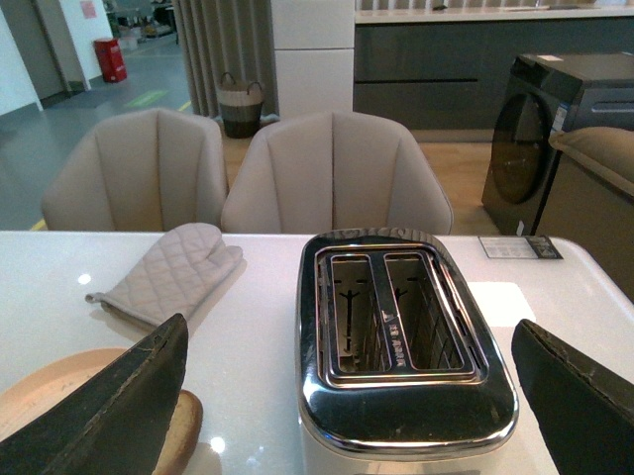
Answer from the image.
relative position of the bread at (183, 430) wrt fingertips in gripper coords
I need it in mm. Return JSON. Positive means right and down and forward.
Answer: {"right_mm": -136, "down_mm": 274, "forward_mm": 157}
